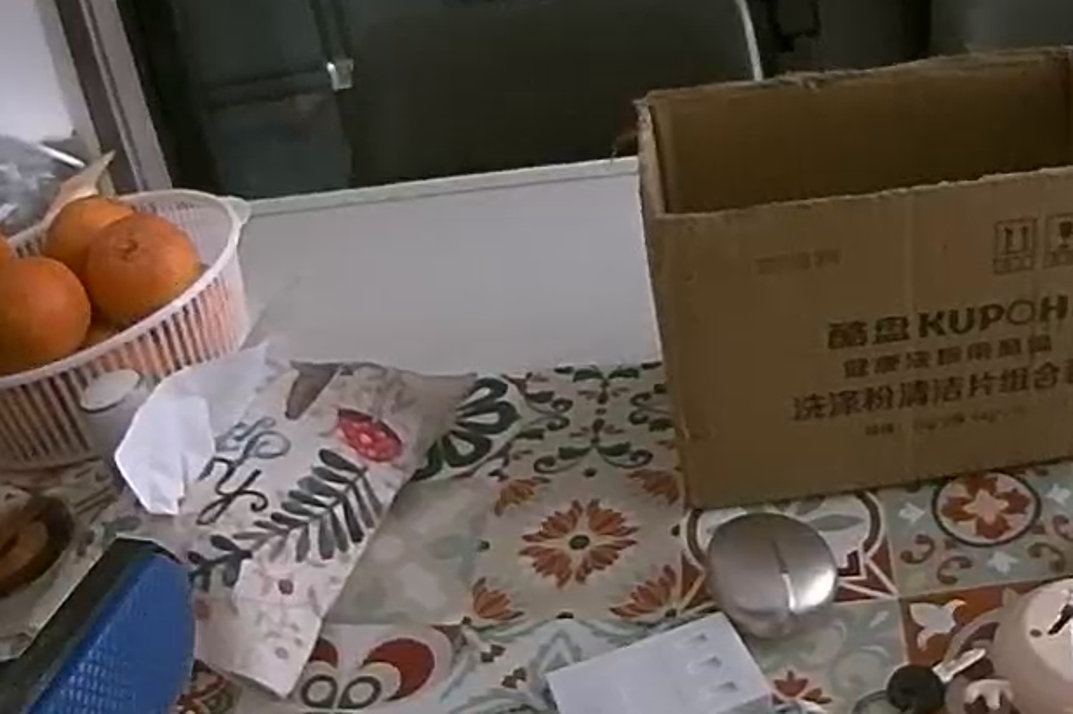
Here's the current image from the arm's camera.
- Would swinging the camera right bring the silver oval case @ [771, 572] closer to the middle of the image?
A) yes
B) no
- A) yes
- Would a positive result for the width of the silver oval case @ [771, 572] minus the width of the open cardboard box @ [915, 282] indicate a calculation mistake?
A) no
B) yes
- B) yes
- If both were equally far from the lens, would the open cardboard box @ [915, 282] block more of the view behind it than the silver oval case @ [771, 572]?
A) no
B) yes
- B) yes
